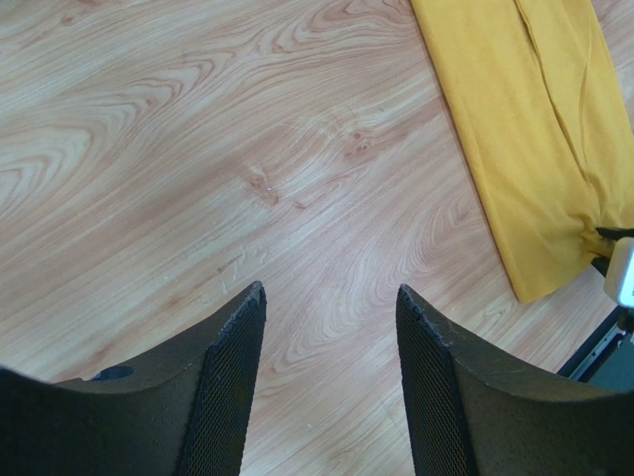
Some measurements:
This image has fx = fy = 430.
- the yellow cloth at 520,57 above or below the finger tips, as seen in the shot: above
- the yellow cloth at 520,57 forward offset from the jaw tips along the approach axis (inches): 12.9
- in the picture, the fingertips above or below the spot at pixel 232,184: below
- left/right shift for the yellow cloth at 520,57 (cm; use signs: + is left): -18.3
